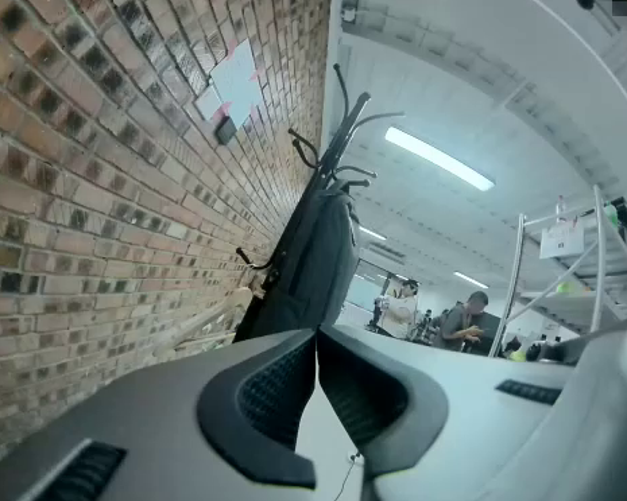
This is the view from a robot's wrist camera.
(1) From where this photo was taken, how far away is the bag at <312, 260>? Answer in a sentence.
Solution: It's 0.382 m away.
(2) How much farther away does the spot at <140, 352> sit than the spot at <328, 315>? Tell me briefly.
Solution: Close to 0.337 m.
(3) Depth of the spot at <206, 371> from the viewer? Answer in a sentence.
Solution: It's roughly 0.066 m from the lens.
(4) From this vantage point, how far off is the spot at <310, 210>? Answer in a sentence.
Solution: The camera is 0.414 m from the spot at <310, 210>.
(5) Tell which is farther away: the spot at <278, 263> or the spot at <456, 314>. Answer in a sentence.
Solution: I'd go with the spot at <456, 314>.
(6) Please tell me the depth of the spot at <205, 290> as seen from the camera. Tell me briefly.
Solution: Approximately 1.173 m.
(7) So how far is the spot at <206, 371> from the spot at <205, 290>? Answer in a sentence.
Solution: They're about 1.290 m apart.
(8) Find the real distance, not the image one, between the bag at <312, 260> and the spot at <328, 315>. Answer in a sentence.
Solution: My estimate is 0.121 m.
